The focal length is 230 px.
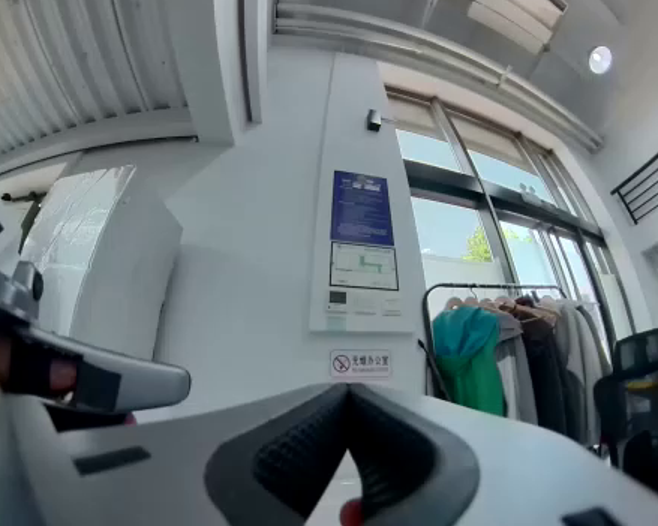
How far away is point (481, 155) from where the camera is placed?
8.528 feet

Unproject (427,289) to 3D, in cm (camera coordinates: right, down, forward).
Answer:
(43.9, 11.9, 94.6)

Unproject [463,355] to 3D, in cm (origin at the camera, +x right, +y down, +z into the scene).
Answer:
(51.9, 36.0, 75.0)

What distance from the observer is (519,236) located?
72.01 inches

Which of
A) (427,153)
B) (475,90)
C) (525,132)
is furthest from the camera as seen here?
(525,132)

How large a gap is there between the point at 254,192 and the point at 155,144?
88.9 centimetres

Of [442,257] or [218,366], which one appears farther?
[442,257]

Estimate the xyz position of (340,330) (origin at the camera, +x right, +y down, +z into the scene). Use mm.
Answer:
(43, 250, 815)

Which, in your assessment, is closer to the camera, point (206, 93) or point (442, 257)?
point (206, 93)

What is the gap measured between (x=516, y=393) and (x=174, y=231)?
1.36 meters

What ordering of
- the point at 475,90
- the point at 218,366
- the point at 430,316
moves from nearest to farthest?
the point at 218,366, the point at 430,316, the point at 475,90

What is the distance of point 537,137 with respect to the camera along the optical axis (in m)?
3.06

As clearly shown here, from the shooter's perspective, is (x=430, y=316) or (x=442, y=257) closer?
(x=430, y=316)

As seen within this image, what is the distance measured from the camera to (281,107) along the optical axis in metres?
1.50

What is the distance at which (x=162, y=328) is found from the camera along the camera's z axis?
0.76m

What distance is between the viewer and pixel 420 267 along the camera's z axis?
996mm

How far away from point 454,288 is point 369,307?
43.8 cm

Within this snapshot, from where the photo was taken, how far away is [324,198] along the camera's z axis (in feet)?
3.63

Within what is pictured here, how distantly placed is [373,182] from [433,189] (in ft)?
2.82

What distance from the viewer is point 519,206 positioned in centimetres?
185.3

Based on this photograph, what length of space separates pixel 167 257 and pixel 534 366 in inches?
55.50

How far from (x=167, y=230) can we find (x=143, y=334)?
37.7 centimetres

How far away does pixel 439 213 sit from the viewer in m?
1.80
